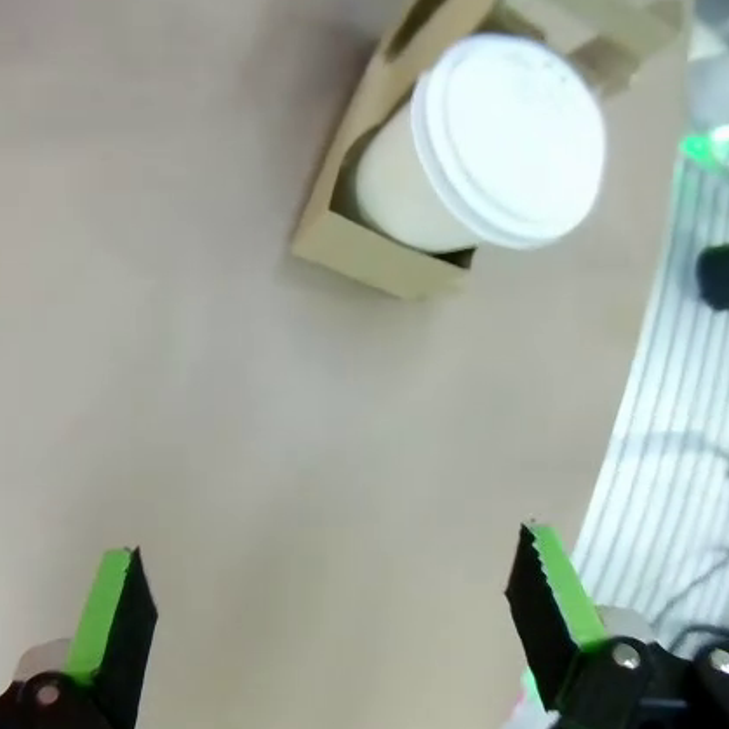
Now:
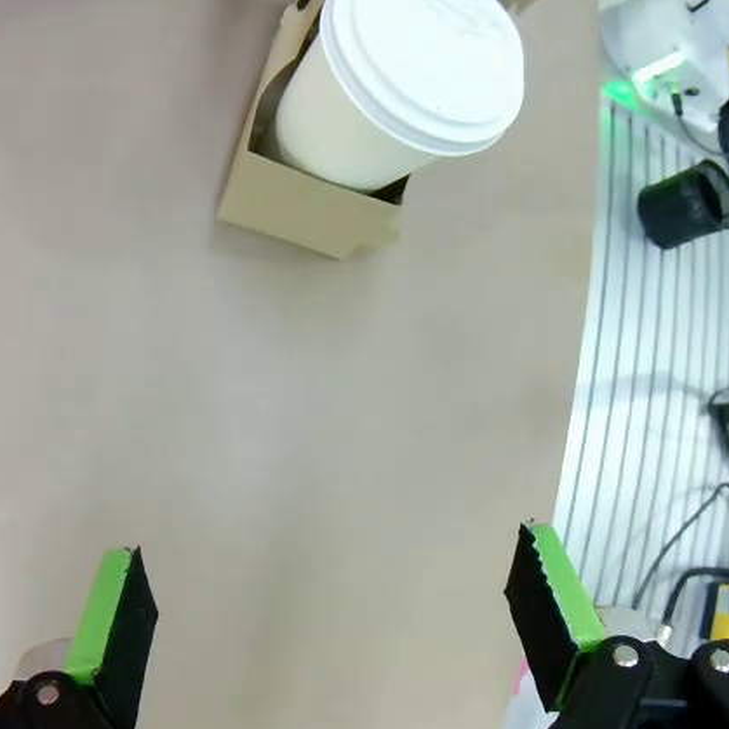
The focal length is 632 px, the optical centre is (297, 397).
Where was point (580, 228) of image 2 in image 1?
[635, 293]
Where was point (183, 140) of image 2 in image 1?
[266, 166]
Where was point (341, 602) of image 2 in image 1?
[357, 620]
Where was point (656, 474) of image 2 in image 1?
[674, 529]
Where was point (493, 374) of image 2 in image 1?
[530, 426]
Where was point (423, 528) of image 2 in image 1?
[442, 561]
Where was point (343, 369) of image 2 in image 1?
[390, 406]
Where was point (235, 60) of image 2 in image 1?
[325, 90]
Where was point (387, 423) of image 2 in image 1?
[423, 461]
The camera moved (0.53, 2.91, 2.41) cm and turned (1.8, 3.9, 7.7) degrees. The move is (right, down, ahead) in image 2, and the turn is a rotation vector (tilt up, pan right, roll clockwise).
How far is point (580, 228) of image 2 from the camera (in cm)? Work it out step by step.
Same point in image 1: (635, 293)
Lens distortion: too large to triangulate
Depth by eye ≈ 44.4 cm
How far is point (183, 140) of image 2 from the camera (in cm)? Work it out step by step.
Same point in image 1: (266, 166)
Lens distortion: too large to triangulate
Depth by eye ≈ 36.7 cm
